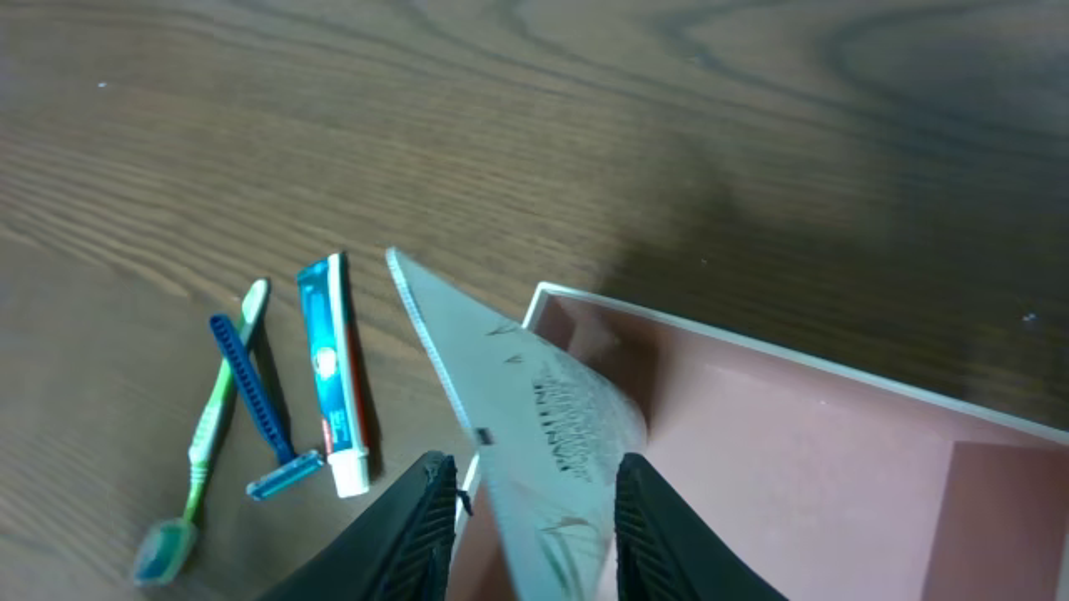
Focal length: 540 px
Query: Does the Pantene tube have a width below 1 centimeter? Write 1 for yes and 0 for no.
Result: 0
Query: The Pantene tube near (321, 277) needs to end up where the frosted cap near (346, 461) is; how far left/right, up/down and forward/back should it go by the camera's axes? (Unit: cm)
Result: 3.0 centimeters to the right / 10.1 centimeters down / 4.3 centimeters back
